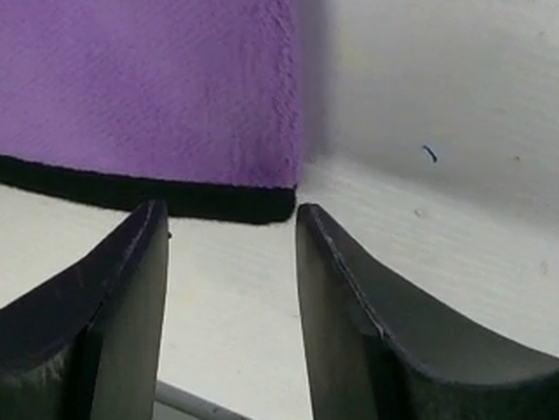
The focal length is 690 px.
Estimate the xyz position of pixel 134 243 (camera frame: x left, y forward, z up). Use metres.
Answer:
(0.025, 0.118, -0.006)

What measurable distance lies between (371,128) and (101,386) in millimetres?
104

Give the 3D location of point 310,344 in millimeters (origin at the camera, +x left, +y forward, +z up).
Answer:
(-6, 132, -25)

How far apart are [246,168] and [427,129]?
0.147 ft

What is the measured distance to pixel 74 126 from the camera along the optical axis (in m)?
0.173

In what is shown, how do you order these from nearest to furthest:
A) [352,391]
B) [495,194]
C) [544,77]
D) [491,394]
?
1. [491,394]
2. [352,391]
3. [544,77]
4. [495,194]

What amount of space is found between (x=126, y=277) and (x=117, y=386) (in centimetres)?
1.6

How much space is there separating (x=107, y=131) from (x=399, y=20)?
77 mm

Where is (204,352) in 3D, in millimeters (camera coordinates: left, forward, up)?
(26, 237, -48)

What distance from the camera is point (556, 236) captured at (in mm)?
172

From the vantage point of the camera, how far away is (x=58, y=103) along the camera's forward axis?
0.561 ft

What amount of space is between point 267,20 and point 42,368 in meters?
0.105

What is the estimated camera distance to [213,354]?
0.236 meters

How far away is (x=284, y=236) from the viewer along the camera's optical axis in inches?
7.73

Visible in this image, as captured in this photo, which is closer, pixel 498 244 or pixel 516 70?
pixel 516 70

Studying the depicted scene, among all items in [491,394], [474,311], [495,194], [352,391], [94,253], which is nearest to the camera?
[491,394]

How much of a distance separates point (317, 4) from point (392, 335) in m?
0.093

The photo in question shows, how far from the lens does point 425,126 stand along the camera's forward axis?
0.537ft

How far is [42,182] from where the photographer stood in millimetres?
190

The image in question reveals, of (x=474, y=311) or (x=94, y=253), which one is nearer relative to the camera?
(x=94, y=253)

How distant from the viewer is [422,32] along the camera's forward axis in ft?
0.492

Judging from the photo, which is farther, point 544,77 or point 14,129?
point 14,129

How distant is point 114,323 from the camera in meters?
0.088
